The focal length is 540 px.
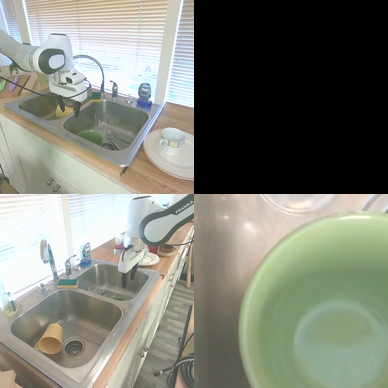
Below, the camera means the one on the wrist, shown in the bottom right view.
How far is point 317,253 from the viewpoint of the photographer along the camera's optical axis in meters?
0.366

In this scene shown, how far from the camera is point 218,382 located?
0.397 metres

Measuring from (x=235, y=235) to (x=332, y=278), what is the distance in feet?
0.287

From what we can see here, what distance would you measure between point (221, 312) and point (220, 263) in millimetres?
38

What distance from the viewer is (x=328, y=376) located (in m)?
0.406

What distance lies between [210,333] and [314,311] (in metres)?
0.079

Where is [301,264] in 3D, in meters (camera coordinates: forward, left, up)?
(0.367, -0.007, 0.018)

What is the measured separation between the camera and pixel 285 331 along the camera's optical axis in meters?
0.394

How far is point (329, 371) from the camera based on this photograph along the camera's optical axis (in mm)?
407

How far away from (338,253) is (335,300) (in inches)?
2.04

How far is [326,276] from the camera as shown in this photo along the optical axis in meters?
0.390

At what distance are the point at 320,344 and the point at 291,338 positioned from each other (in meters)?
0.024

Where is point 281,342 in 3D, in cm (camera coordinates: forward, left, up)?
(38.9, 0.6, -3.7)

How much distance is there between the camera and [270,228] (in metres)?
0.434

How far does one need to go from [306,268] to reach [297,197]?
0.292 ft

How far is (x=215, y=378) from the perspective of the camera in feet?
1.301

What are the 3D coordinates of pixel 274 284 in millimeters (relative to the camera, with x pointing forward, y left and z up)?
(358, 11, 4)

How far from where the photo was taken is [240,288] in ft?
1.392
